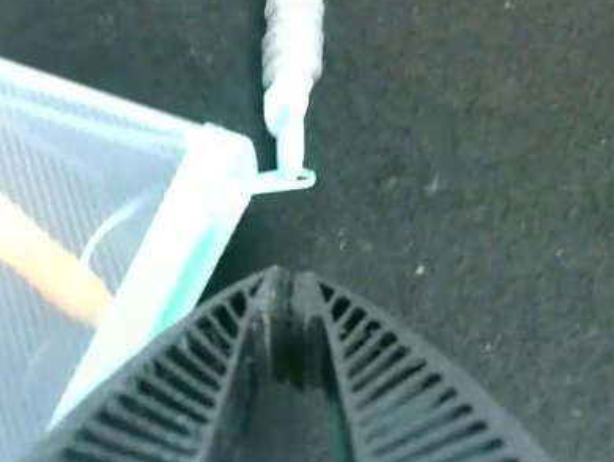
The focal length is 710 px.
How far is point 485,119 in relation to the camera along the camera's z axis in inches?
7.77

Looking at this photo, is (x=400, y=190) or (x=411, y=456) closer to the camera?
(x=411, y=456)

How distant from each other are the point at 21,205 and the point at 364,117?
0.09 m

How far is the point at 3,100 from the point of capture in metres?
0.20

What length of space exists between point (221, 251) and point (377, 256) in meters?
0.04

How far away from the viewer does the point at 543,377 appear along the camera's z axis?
17.2 centimetres

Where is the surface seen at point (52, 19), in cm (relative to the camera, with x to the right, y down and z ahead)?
(-7.5, -6.2, 21.1)

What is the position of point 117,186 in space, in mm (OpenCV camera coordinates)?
(-50, -12, 191)

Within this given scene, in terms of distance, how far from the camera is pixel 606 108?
0.20 metres

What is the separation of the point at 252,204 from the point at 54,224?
0.167 ft

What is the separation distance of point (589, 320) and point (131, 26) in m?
0.15

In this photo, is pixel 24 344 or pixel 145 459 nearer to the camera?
pixel 145 459

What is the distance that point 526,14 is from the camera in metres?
0.21

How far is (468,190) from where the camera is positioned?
190 mm

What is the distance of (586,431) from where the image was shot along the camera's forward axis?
0.17 m

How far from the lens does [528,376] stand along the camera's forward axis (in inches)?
6.79

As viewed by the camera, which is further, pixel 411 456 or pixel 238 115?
pixel 238 115

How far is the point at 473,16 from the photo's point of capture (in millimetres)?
210

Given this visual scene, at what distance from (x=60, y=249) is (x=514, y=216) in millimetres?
118

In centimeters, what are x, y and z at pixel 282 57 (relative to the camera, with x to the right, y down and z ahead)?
(-0.7, -4.9, 19.7)
